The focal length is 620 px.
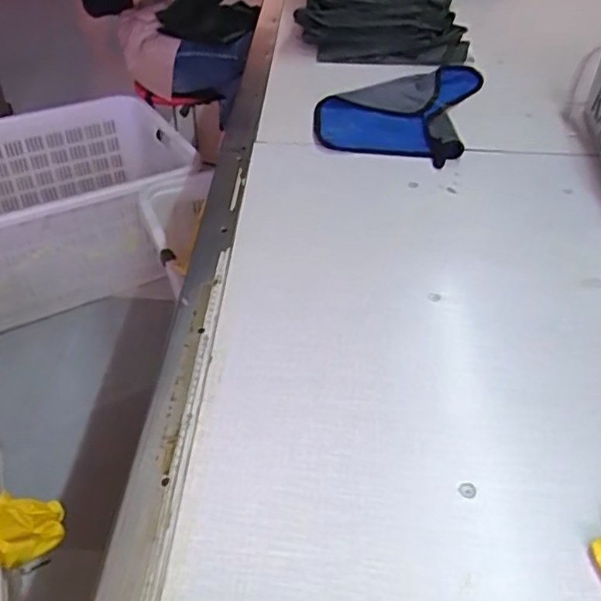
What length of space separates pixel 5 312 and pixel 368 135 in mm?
1281

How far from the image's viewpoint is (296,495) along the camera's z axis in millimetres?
515

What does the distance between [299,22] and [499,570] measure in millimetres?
1137

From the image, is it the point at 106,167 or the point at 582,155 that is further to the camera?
the point at 106,167

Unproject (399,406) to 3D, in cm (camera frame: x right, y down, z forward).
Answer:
(9.5, 10.2, 59.2)

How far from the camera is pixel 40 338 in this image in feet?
6.251

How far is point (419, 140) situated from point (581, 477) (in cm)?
62.0

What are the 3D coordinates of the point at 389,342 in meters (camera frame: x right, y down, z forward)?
(0.096, 0.045, 0.664)

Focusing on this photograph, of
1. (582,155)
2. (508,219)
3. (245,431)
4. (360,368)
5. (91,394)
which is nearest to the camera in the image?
(245,431)

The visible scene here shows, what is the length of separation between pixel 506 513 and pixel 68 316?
166.6cm

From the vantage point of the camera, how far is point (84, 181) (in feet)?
6.918

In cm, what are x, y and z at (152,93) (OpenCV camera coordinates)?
(-45.9, -64.5, 191.8)

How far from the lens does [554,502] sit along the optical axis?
52.4 centimetres

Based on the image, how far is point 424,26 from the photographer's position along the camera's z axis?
134.8cm

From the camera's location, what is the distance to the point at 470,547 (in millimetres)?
489

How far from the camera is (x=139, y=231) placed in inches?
71.62

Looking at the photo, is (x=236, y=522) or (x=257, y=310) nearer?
(x=236, y=522)

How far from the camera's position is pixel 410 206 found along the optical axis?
2.943 ft

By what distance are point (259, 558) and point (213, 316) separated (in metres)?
0.275

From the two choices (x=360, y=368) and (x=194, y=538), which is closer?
(x=194, y=538)

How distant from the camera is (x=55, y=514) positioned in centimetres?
97.2

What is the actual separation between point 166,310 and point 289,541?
1.491m

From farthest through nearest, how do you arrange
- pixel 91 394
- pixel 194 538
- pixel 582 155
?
pixel 91 394, pixel 582 155, pixel 194 538
